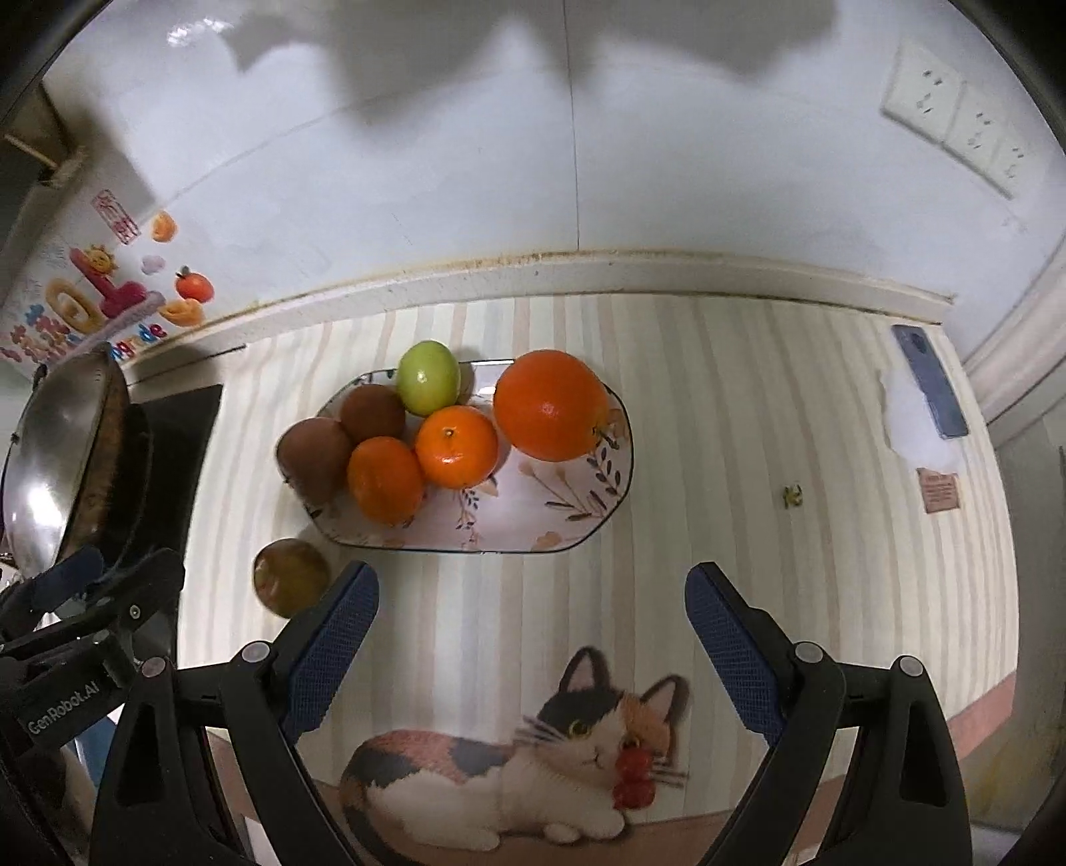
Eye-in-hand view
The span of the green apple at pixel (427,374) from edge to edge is 2.0in.
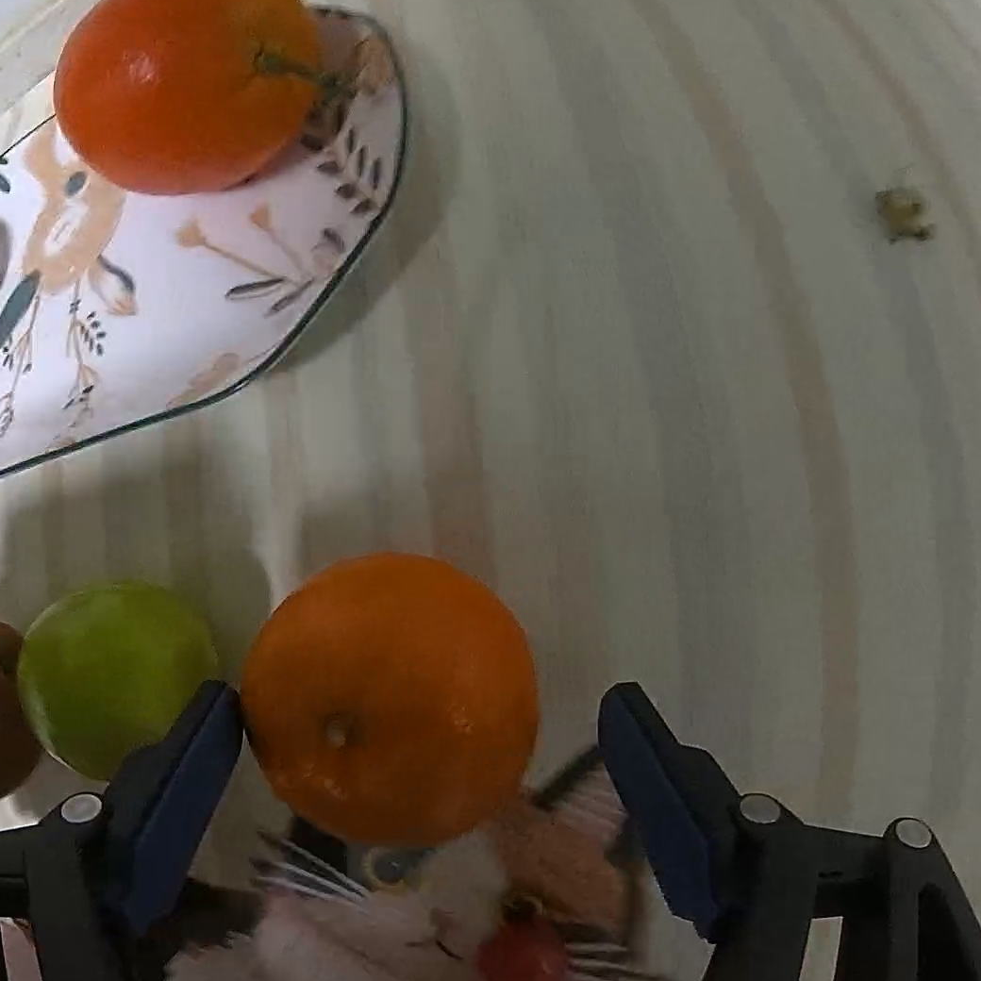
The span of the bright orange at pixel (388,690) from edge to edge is 2.2in.
